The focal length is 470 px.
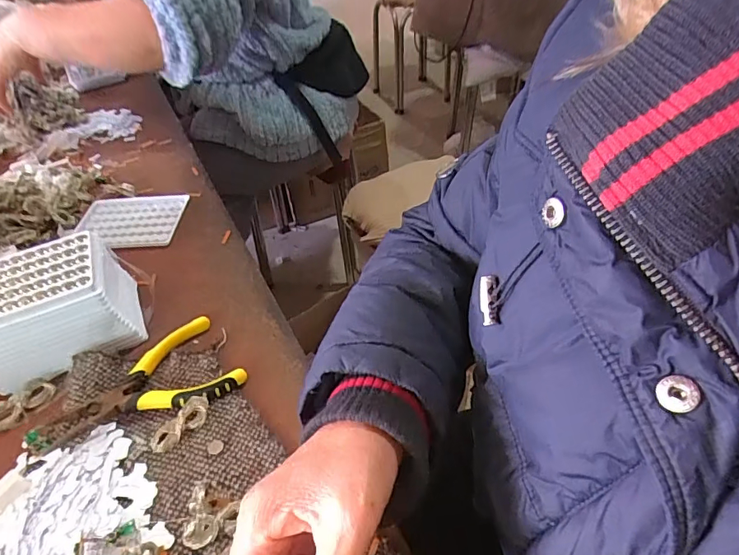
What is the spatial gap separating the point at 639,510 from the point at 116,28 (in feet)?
2.775

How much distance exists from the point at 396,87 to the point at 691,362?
2189 millimetres

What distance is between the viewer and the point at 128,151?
0.747 meters

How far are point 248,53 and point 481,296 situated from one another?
859 mm

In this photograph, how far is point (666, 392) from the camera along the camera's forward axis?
0.497 feet

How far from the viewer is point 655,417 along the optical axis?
150mm

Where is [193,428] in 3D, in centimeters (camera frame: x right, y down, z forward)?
(-14.4, 12.3, 38.4)

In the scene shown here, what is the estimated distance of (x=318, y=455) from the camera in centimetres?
22.0

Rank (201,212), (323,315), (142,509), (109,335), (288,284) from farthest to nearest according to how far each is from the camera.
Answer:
(288,284) > (323,315) > (201,212) > (109,335) > (142,509)

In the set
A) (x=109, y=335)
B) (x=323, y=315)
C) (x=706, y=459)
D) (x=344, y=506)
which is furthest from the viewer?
(x=323, y=315)

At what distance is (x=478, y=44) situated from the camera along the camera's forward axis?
4.961ft

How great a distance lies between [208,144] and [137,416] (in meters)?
0.733

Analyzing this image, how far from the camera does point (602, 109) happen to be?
0.153 metres

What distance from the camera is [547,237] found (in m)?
0.186

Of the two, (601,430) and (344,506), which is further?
(344,506)

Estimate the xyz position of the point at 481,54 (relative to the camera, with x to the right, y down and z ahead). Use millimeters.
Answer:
(372, -738, 1555)

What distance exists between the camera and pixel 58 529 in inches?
13.00

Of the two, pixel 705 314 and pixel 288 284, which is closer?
pixel 705 314

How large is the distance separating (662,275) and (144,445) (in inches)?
15.04

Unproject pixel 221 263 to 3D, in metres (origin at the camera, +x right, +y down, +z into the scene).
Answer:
(-0.168, -0.016, 0.534)

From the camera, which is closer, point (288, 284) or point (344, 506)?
point (344, 506)

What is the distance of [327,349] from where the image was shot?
0.267 m

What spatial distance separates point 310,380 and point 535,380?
0.120 m
